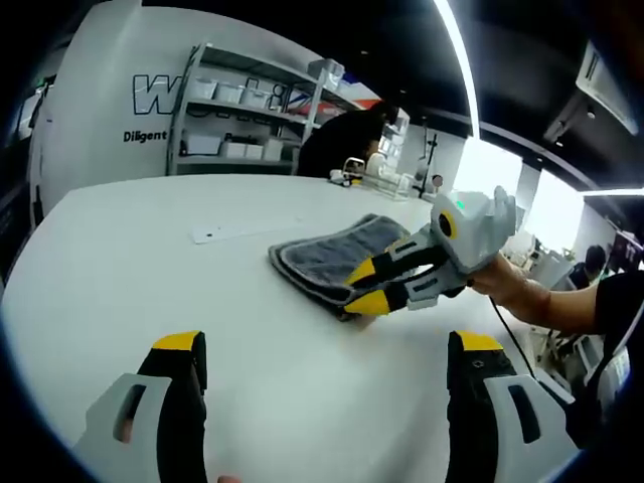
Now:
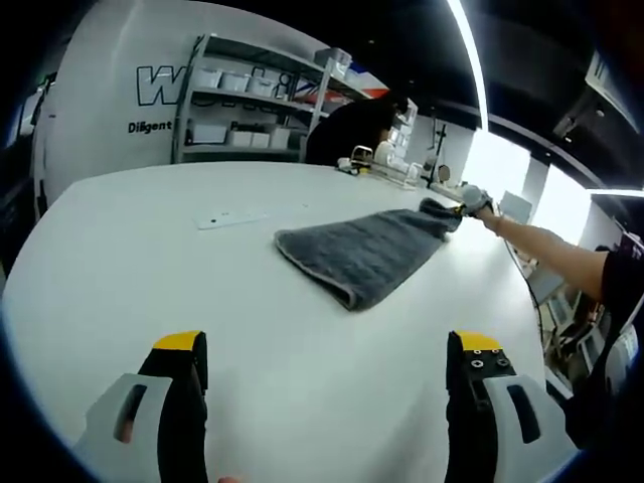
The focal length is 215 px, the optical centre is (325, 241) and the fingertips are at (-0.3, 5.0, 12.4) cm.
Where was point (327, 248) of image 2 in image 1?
[320, 260]
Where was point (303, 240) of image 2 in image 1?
[296, 254]
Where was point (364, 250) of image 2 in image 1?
[357, 262]
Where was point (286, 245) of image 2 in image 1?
[280, 259]
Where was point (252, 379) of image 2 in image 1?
[250, 389]
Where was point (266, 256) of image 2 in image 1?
[259, 270]
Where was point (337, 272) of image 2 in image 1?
[331, 284]
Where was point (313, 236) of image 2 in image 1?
[306, 250]
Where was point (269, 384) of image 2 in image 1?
[266, 394]
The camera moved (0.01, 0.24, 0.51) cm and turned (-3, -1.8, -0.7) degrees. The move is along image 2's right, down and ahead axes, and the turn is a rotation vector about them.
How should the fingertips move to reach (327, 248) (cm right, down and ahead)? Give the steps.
Match in image 1: (320, 260)
Lens distortion: small
Without the rotation = (320, 260) rotated by (3, 1.8, 0.7) degrees = (327, 249)
Shift in y = 249 − 248 = 1 px, too small to triangulate
Depth ≈ 33.0 cm
Right of the camera = (x − centre x) × depth ÷ focal length = (327 − 325) × 33.0 ÷ 215 = 0.3 cm
Down from the camera = (y − centre y) × depth ÷ focal length = (248 − 241) × 33.0 ÷ 215 = 1.1 cm
From the fingertips = (right, down, depth) − fingertips = (0.3, 1.1, 33.0) − (-0.3, 5.0, 12.4) = (0.6, -3.9, 20.6) cm
Would closing now pinch that exact spot? no
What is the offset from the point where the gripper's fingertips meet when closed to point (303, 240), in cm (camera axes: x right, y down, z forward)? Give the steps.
Match in image 1: (296, 254)
Lens distortion: small
Without the rotation = (296, 254) rotated by (3, 1.8, 0.7) degrees = (303, 242)
Shift in y = 242 − 240 = 2 px, too small to triangulate
Depth ≈ 32.8 cm
Right of the camera = (x − centre x) × depth ÷ focal length = (303 − 325) × 32.8 ÷ 215 = -3.4 cm
Down from the camera = (y − centre y) × depth ÷ focal length = (240 − 241) × 32.8 ÷ 215 = -0.2 cm
From the fingertips = (right, down, depth) − fingertips = (-3.4, -0.2, 32.8) − (-0.3, 5.0, 12.4) = (-3.1, -5.2, 20.4) cm
Would closing now pinch that exact spot? no
